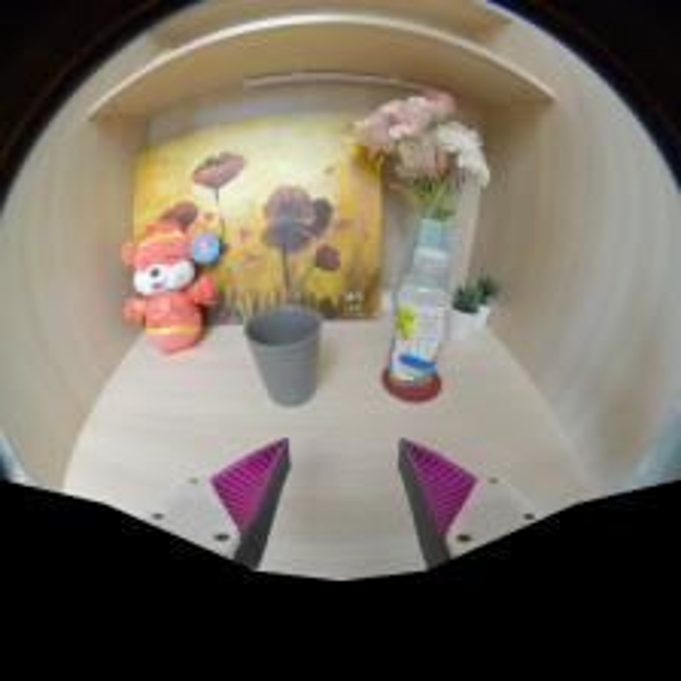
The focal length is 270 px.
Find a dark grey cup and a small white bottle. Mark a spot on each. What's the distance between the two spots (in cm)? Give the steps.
Dark grey cup: at (284, 351), depth ≈ 26.0 cm
Small white bottle: at (424, 305), depth ≈ 28.2 cm
Difference across the image ≈ 15.6 cm
Depth difference = 28.2 - 26.0 = 2.2 cm
Total distance = √(difference across the image² + depth difference²) = √(15.6² + 2.2²) = 15.8 cm
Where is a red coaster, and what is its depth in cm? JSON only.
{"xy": [430, 390], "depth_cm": 35.4}
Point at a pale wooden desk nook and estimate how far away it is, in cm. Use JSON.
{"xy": [159, 421], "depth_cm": 28.6}
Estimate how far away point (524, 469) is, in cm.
23.5
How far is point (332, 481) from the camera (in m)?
0.245
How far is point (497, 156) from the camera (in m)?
0.366
